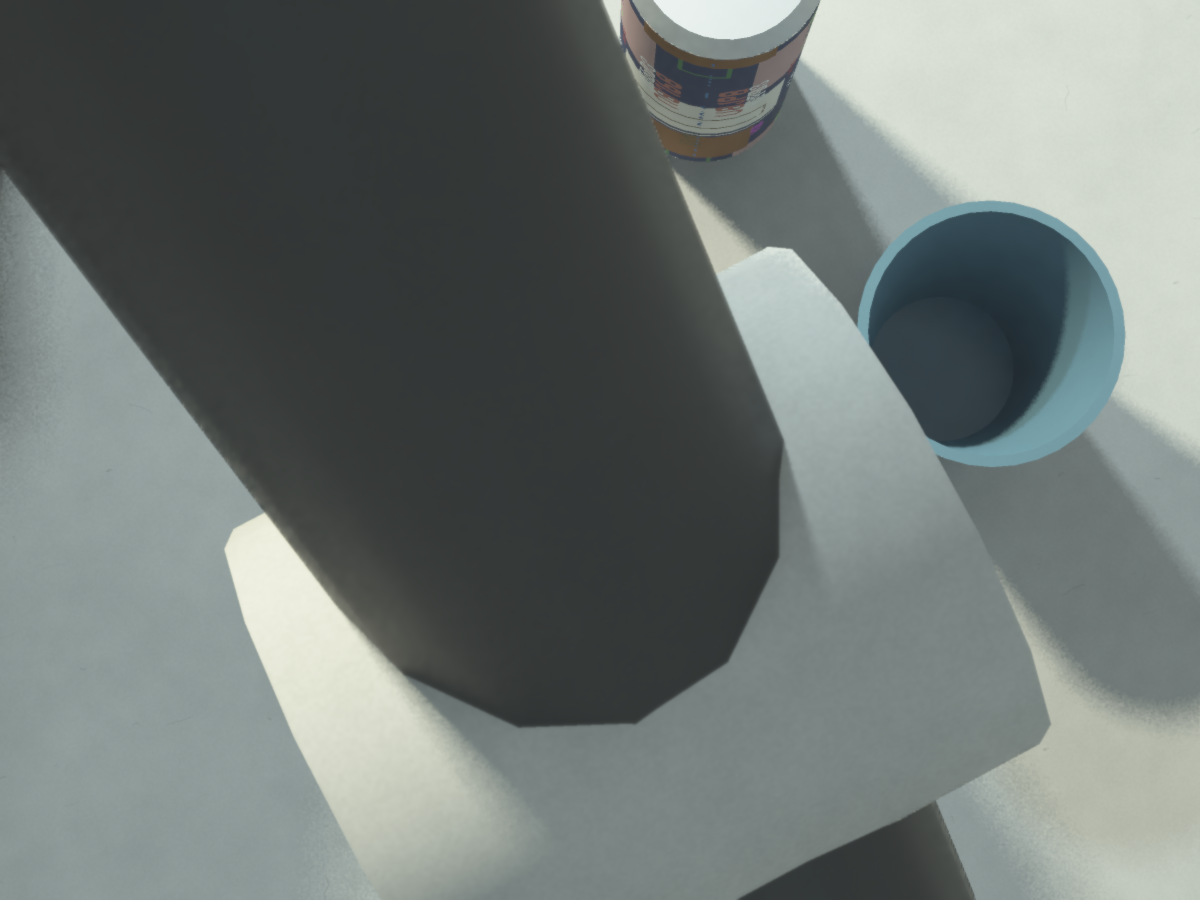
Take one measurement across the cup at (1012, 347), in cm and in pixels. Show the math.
Actual span ≈ 7.2 cm
Opposite edges: (930, 214), (1070, 440)
Apparent span = √((1070 - 930)² + (440 - 214)²) = 266 px
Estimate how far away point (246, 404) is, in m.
0.209
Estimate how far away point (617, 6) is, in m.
0.686
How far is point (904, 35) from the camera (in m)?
0.685
